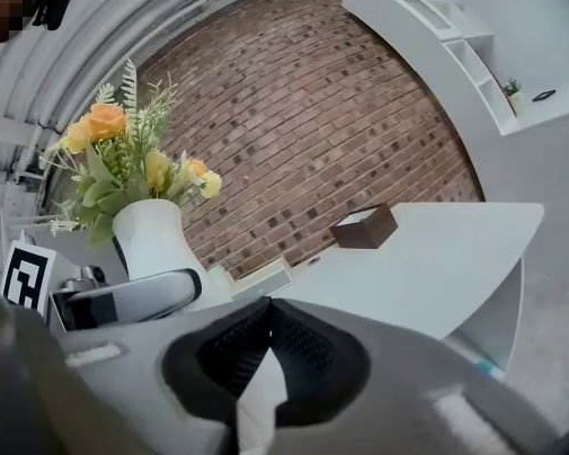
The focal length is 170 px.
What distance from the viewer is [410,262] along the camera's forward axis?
0.353m

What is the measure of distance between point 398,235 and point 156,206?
60.1cm

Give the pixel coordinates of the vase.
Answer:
(153,239)

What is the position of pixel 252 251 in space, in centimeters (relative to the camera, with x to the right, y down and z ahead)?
(-15.6, 12.2, 83.3)

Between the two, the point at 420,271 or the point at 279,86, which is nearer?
the point at 420,271

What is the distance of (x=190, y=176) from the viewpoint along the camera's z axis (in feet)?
0.587

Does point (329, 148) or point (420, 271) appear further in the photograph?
point (329, 148)

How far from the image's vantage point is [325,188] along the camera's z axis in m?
0.783

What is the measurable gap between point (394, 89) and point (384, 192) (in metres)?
0.599

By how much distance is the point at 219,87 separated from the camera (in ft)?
2.410

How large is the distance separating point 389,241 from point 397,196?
1.342ft

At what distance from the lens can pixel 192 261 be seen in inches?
5.72

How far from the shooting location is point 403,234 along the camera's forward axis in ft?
1.565

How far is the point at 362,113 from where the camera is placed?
728mm

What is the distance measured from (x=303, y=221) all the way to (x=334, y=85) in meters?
0.736

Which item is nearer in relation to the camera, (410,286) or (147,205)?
(147,205)

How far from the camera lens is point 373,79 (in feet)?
2.287

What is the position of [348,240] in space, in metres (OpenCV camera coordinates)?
(0.237, 0.049, 0.617)
